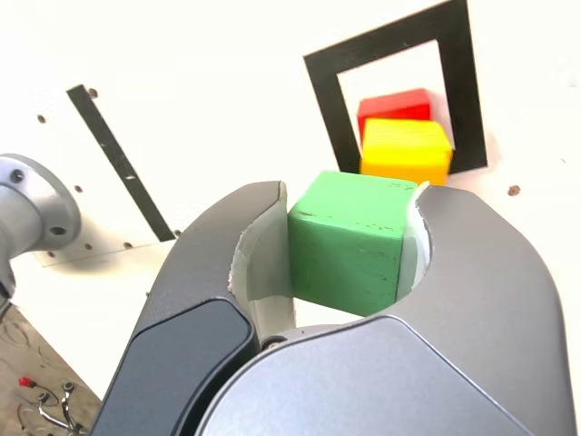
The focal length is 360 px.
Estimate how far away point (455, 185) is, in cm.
25.0
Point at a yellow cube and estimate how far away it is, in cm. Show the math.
Pixel: (412, 150)
Endpoints: (362, 146), (451, 154)
Size in the image = sqrt((451 - 362)**2 + (154 - 146)**2) = 89 px
Real size ~ 4.0 cm
Depth = focal length * real size / size in the image = 360 * 4.0 / 89 = 16.2 cm
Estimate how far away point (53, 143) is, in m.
0.312
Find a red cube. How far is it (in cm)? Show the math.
Pixel: (408, 104)
Endpoints: (359, 122), (429, 104)
Size in the image = sqrt((429 - 359)**2 + (122 - 104)**2) = 72 px
Real size ~ 3.8 cm
Depth = focal length * real size / size in the image = 360 * 3.8 / 72 = 19.0 cm
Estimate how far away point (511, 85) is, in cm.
21.1
